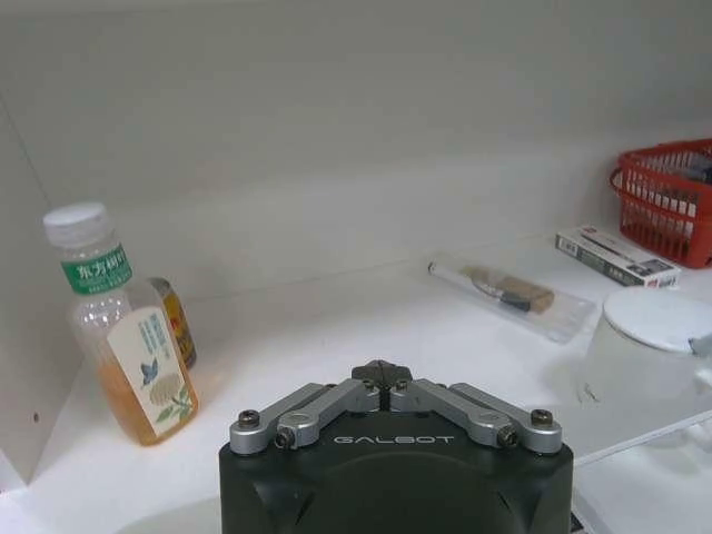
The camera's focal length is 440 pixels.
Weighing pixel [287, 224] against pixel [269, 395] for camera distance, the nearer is pixel [269, 395].
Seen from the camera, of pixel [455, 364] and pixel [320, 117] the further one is pixel [320, 117].
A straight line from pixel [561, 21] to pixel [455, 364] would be 17 in long.
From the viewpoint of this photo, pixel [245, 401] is 16 in away.
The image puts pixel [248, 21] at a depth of 17 in.
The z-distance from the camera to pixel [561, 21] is 21 in.
